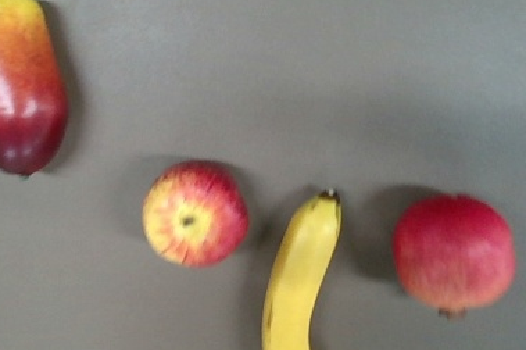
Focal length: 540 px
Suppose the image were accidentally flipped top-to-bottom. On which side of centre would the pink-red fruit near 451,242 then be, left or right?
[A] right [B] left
A
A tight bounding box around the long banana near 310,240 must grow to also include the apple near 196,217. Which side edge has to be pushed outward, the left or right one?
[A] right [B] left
B
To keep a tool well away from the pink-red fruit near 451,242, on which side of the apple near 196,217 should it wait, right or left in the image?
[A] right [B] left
B
